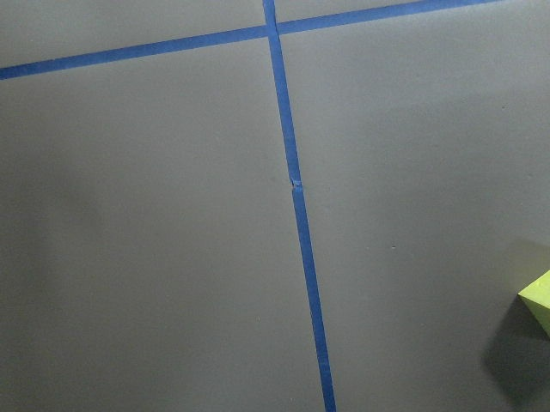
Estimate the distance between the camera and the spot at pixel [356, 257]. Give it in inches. 13.9 inches
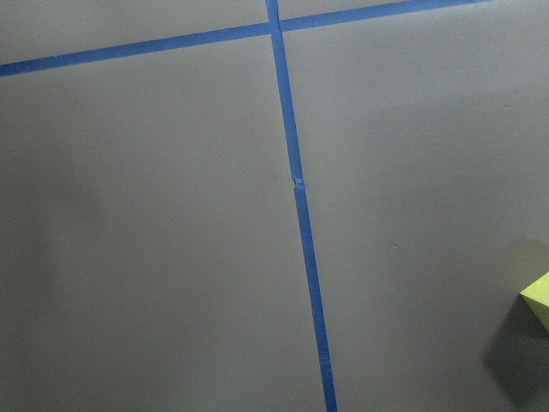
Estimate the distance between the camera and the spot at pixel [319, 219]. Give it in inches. 13.8 inches
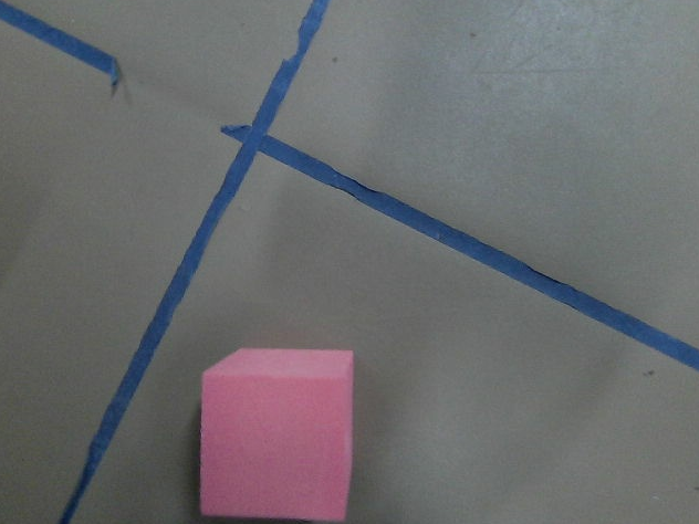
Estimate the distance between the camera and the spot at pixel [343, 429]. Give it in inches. 8.4 inches
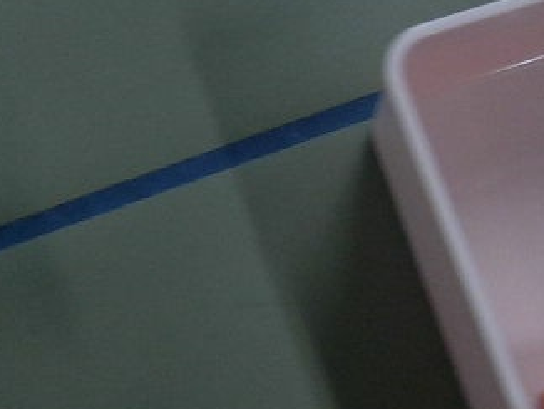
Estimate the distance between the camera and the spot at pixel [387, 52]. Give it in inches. 13.6 inches
